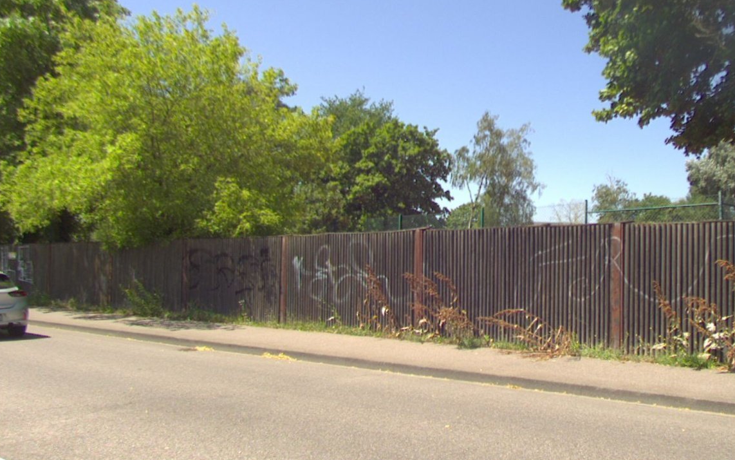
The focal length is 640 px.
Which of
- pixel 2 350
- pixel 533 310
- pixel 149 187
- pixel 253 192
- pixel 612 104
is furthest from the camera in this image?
pixel 149 187

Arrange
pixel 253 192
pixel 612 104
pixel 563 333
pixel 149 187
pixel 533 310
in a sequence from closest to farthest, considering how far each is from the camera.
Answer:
pixel 563 333 < pixel 533 310 < pixel 612 104 < pixel 253 192 < pixel 149 187

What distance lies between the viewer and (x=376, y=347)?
11305 mm

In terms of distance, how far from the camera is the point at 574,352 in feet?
31.8

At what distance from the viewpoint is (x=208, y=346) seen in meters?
12.6

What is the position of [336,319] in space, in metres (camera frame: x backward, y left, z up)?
(-13.60, 0.62, -1.84)

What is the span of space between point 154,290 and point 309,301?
612 centimetres

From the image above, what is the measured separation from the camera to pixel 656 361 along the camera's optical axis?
892 cm

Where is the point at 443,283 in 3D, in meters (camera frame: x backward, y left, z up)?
(-11.89, -1.44, -0.98)

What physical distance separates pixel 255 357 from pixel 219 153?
6.95 meters

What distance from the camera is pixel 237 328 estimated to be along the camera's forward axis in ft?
49.5

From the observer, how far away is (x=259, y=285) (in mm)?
15704

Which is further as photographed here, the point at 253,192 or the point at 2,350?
the point at 253,192

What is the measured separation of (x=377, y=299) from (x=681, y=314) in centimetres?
616

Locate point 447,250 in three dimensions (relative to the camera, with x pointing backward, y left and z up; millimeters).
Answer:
(-11948, -1514, -377)

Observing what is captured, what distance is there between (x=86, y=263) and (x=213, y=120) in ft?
21.1

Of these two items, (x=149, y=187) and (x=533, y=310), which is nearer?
(x=533, y=310)

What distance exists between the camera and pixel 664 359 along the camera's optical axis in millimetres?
8763

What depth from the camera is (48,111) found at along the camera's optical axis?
20.3 meters

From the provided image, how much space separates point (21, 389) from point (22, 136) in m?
15.8

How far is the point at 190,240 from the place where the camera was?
17.8 metres

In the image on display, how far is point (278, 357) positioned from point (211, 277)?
20.8 ft
